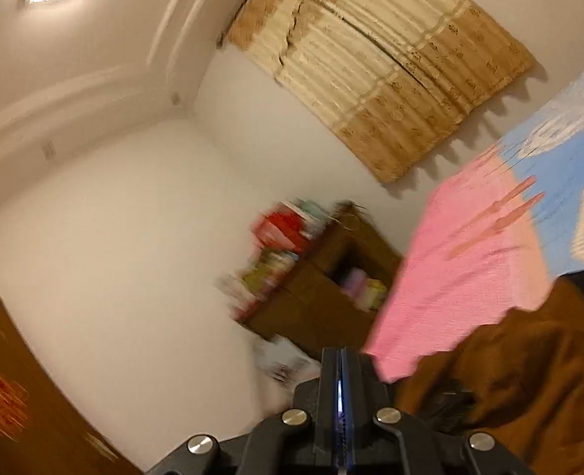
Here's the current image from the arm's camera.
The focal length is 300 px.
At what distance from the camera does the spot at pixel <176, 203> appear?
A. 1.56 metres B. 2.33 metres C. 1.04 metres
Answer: B. 2.33 metres
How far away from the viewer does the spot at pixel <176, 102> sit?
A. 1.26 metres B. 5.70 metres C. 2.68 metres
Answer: C. 2.68 metres
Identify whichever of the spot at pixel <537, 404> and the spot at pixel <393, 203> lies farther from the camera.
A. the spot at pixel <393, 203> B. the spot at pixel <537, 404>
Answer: A. the spot at pixel <393, 203>
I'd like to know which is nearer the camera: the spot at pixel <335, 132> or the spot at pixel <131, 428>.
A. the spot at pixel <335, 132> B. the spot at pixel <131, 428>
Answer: B. the spot at pixel <131, 428>
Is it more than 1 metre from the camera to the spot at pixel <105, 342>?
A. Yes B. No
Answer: A. Yes
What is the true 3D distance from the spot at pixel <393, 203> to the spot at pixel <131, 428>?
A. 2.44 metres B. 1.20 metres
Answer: A. 2.44 metres
